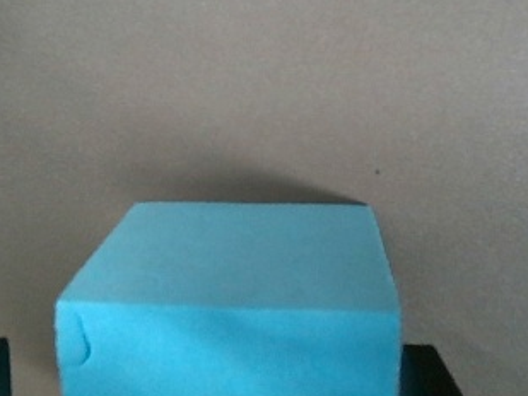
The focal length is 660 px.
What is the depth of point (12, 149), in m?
0.177
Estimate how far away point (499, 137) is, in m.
0.165
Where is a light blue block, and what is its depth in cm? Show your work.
Location: (229, 337)
Edge pixels: (60, 366), (397, 366)
Size in the image = 397 - 60 = 337 px
True size ≈ 6.0 cm
Distance from the camera = focal length · true size / size in the image = 660 · 6.0 / 337 = 11.8 cm
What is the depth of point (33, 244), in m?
0.182
